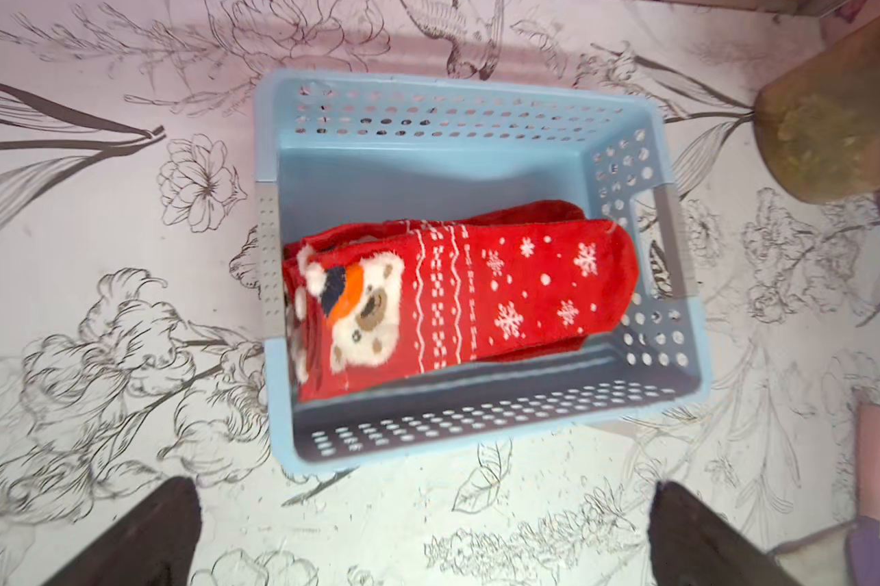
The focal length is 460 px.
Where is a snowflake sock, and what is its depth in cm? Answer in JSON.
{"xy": [436, 295], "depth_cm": 27.9}
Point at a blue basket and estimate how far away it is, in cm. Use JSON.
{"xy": [372, 146], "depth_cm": 35.6}
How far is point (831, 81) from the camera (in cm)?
44.7
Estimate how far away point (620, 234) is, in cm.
33.4
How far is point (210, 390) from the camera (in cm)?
29.7
